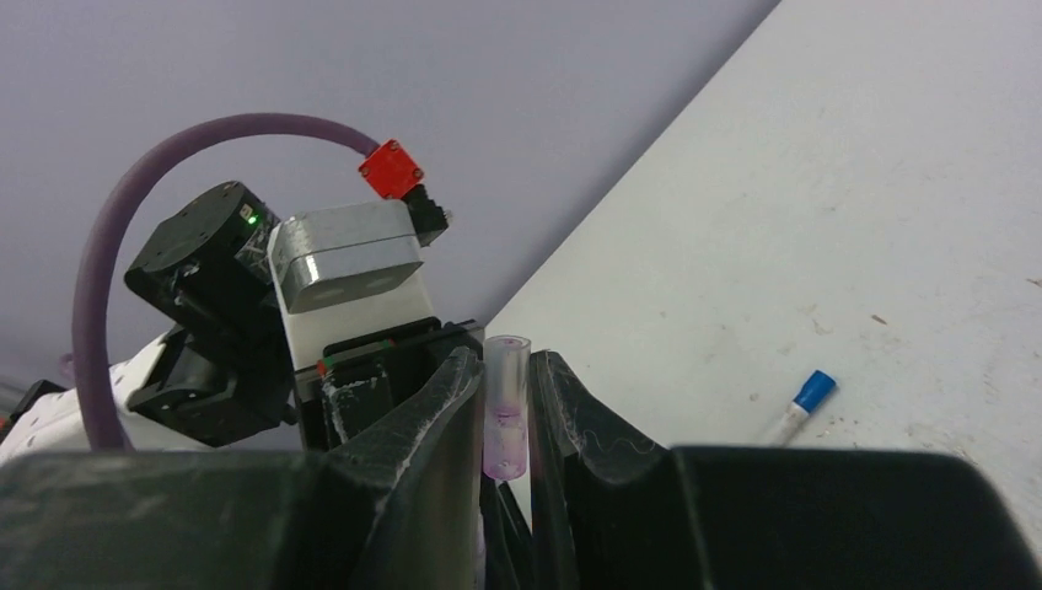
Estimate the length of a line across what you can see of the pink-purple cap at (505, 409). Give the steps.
Actual span ≈ 4.0 cm
Edge pixels: (505, 481), (507, 336)
Span in pixels = sqrt((507 - 505)^2 + (481 - 336)^2) = 145 px
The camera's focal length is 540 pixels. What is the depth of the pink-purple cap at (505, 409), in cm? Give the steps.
Depth = focal length * actual span / span in pixels = 540 * 4.0 / 145 = 14.9 cm
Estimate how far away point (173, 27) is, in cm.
50.2
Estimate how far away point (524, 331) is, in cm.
69.6
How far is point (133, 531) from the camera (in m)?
0.030
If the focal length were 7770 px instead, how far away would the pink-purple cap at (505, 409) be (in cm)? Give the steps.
Depth = focal length * actual span / span in pixels = 7770 * 4.0 / 145 = 214.3 cm
